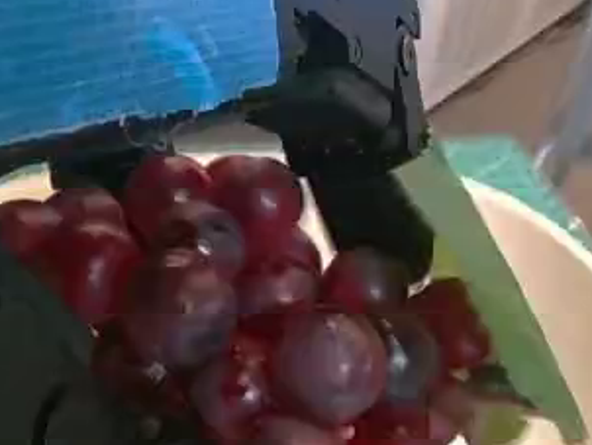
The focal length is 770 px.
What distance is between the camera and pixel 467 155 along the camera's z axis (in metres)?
0.423

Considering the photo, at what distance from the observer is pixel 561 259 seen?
0.253 m

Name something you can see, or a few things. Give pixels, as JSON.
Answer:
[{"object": "grapes", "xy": [255, 349]}, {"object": "green leaf", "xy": [489, 291]}]

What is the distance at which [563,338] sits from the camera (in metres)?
0.246

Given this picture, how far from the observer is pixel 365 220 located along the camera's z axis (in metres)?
0.127

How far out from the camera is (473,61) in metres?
2.115

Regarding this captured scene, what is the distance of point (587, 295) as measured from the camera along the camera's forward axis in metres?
0.243
